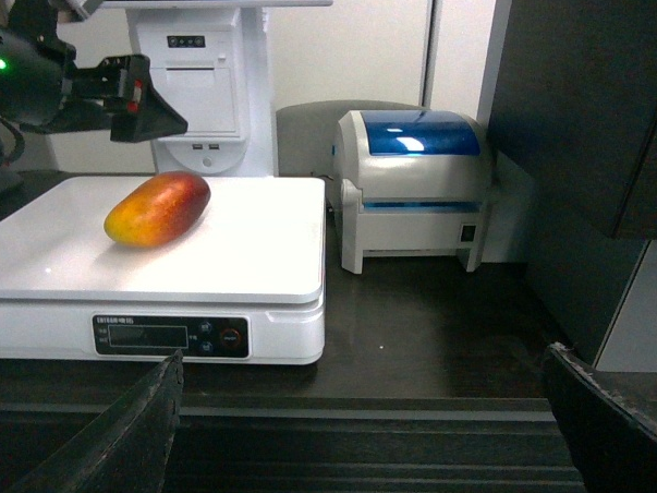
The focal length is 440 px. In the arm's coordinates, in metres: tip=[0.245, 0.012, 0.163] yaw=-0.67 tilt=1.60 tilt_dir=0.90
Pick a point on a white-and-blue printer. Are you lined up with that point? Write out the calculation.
White-and-blue printer: at (412, 188)
Going straight down, the gripper lands: below the image
Offset right in the image ≈ 0.095 m
Offset up in the image ≈ 0.394 m
Image right, in the arm's axes = (cos(yaw), sin(yaw)) = (cos(-0.67), sin(-0.67)) = (0.784, -0.621)
Image up, in the arm's axes = (-sin(yaw), cos(yaw)) = (0.621, 0.784)
Move = offset right × image right + offset up × image up = 0.095 × (0.784, -0.621) + 0.394 × (0.621, 0.784) = (0.319, 0.250) m
Goal = tip + move = (0.245, 0.012) + (0.319, 0.250) = (0.564, 0.262) m
Length of the move = √(0.319² + 0.250²) = 0.405 m
Lined up (within 0.02 m)? 0.405 ≥ 0.02, so no
